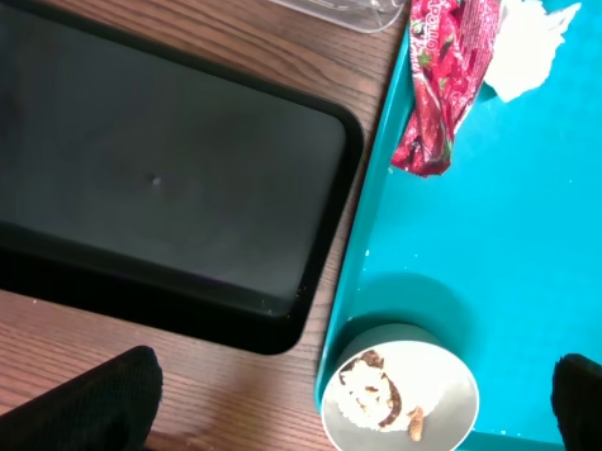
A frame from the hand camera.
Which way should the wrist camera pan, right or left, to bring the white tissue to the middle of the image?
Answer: right
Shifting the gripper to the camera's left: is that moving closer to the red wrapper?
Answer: no
